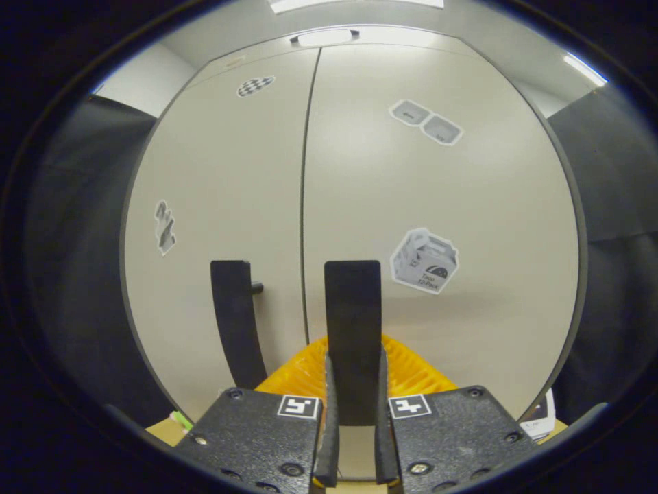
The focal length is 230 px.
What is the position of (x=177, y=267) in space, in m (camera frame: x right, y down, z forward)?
(-0.137, 0.019, 0.163)

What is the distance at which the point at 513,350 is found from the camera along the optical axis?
0.363ft

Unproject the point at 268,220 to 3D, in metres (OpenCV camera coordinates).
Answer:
(-0.043, -0.021, 0.150)

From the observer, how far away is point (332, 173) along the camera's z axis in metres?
0.144

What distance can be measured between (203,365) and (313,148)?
0.236 m

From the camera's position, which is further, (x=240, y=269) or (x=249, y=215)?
(x=249, y=215)

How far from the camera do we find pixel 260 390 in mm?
74

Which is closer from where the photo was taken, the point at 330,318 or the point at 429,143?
the point at 330,318

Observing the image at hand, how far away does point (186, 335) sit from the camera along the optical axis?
0.525 ft

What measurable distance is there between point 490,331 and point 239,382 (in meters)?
0.183

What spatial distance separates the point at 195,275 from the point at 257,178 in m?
0.103

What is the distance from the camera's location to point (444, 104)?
133 mm

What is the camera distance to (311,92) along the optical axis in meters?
0.156

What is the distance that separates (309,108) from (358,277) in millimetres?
161

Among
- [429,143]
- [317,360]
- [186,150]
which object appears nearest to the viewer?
[317,360]

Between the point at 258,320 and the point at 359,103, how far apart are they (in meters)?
0.208

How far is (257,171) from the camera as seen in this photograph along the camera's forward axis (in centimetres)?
15.5

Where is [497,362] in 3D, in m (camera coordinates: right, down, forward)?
(0.131, 0.105, 0.113)

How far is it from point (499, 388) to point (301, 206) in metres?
0.241

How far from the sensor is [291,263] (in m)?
0.145

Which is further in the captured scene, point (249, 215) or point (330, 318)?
point (249, 215)

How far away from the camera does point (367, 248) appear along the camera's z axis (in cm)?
13.7

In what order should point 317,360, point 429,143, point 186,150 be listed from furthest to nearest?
point 186,150, point 429,143, point 317,360
